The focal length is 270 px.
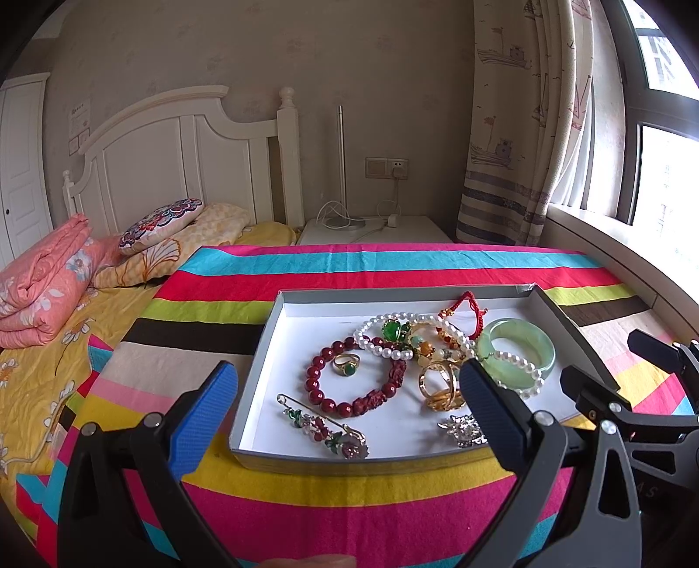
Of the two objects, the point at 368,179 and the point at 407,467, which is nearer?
the point at 407,467

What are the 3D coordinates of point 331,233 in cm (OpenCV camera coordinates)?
(-5.6, -19.0, 92.2)

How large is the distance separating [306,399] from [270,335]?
64 mm

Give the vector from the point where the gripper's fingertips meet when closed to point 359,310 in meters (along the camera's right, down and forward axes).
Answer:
(0.012, -0.012, 0.139)

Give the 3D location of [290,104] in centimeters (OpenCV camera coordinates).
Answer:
(-21.6, -68.7, 82.3)

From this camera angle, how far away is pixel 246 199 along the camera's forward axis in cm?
101.5

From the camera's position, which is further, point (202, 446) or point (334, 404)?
point (334, 404)

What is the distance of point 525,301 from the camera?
0.27 metres

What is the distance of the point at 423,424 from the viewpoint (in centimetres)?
16.2

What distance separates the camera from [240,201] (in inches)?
40.00

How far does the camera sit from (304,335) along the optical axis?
9.68 inches

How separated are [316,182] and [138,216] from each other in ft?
3.01

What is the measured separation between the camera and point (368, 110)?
0.88 metres

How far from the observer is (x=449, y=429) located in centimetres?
15.5

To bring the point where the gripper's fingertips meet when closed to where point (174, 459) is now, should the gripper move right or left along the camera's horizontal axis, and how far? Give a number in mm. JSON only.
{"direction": "left", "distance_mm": 49}

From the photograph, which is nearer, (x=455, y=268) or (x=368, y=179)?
(x=455, y=268)

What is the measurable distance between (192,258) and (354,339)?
1.044 feet

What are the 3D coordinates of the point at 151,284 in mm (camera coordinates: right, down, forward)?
(-623, -10, 691)

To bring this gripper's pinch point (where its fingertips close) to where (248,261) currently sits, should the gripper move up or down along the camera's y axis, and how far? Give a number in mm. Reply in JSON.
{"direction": "up", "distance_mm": 75}

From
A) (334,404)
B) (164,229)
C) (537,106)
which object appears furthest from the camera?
(164,229)

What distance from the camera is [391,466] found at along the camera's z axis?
12.3 centimetres

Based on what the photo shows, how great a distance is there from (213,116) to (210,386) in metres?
1.15

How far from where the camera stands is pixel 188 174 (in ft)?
3.07

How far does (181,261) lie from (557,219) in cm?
104.0

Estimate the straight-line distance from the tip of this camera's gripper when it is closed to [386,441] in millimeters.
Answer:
73

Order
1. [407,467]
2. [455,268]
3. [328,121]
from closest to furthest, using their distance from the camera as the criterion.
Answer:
[407,467] < [455,268] < [328,121]

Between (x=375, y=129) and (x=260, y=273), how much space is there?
844 mm
